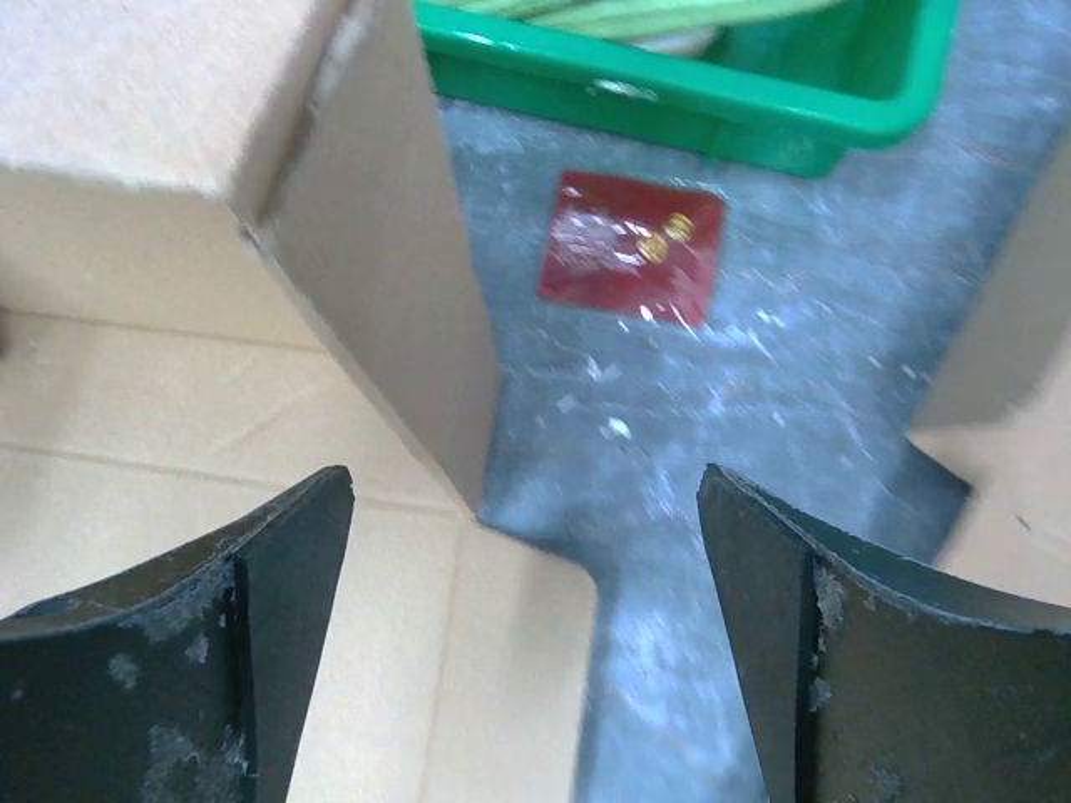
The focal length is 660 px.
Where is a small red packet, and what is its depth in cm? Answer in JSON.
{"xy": [633, 243], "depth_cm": 27.3}
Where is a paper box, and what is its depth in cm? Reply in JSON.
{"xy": [203, 149], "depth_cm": 7.8}
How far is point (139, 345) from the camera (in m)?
0.28
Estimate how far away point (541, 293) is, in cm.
27.4
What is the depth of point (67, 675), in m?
0.06
